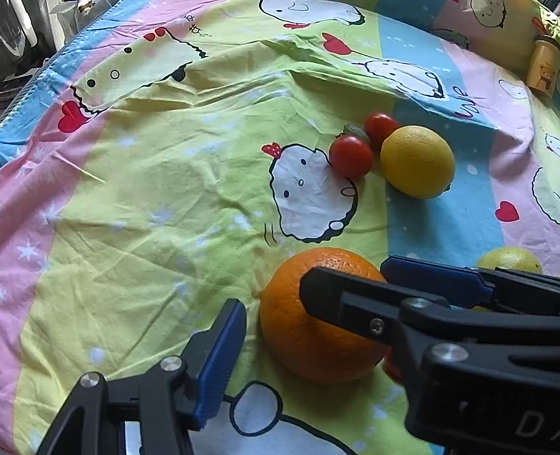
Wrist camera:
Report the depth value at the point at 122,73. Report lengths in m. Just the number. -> 0.240
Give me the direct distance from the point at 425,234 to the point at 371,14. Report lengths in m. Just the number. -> 0.419
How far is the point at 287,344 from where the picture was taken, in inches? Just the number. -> 4.4
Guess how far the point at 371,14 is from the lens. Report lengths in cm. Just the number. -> 39.2
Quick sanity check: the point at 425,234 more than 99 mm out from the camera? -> Yep.
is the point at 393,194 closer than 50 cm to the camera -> Yep.
